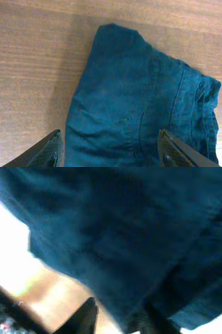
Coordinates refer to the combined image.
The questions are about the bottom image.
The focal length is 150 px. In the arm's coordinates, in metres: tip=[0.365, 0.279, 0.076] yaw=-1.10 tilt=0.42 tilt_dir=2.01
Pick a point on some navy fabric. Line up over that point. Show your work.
Navy fabric: at (145, 228)
Spot straight below the gripper: (133, 276)
Error right in the picture ≈ 0.002 m
Error up in the picture ≈ 0.036 m
Picture right, in the arm's axes = (cos(yaw), sin(yaw)) = (cos(-1.10), sin(-1.10)) = (0.454, -0.891)
Picture up, in the arm's axes = (-sin(yaw), cos(yaw)) = (0.891, 0.454)
Move = error right * picture right + error up * picture up = 0.002 * (0.454, -0.891) + 0.036 * (0.891, 0.454) = (0.033, 0.015) m
Target = tip + move = (0.365, 0.279) + (0.033, 0.015) = (0.398, 0.294) m
Length of the move = sqrt(0.033^2 + 0.015^2) = 0.036 m
Already lined up (within 0.02 m)? 0.036 >= 0.02, so no
